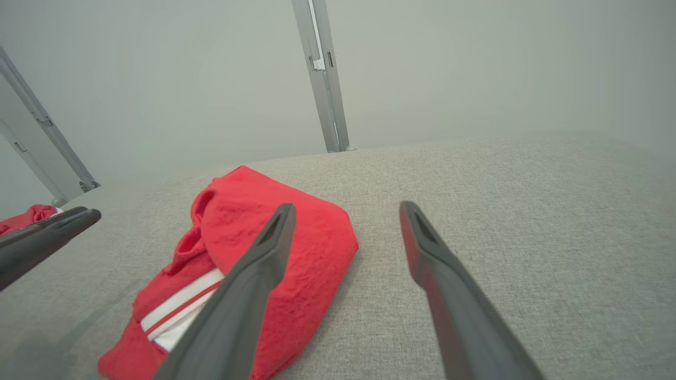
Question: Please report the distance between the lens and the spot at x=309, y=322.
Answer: About 7.0 inches

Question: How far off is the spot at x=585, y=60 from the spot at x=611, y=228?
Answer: About 23.2 inches

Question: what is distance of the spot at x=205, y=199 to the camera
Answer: About 8.8 inches

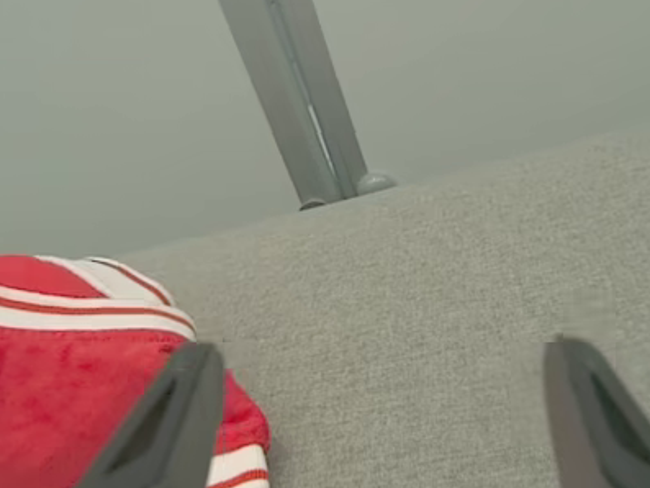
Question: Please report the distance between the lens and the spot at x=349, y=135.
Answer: About 29.5 inches

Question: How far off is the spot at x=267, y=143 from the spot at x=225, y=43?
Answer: About 3.8 inches

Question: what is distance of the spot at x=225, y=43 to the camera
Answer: About 27.9 inches

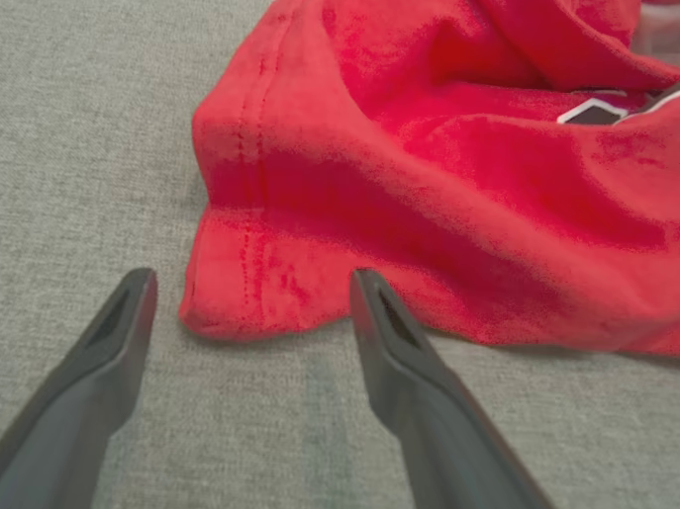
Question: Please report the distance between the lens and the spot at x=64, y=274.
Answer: About 4.5 inches

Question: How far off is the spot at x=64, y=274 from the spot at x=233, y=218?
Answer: About 1.9 inches

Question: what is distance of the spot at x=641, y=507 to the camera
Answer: About 5.3 inches

